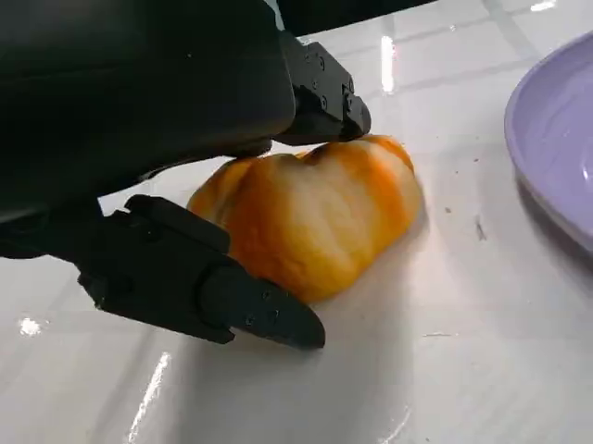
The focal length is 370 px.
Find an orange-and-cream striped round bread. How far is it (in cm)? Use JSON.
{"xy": [309, 217], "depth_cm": 12.9}
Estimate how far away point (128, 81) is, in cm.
6.0
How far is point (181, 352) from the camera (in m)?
0.15
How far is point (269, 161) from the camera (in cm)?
13.5
